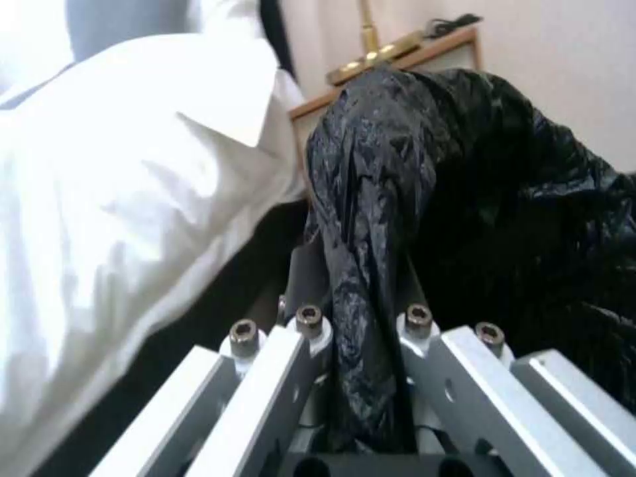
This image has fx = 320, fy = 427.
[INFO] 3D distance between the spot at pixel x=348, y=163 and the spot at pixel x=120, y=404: 39.8 cm.
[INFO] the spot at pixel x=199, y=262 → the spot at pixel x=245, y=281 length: 18.8 cm.
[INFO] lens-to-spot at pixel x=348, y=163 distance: 11.3 cm.
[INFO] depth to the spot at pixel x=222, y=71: 48.5 cm.
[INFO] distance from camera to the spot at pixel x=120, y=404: 37.8 cm.
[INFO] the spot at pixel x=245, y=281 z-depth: 65.0 cm.
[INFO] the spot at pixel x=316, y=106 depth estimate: 68.3 cm.
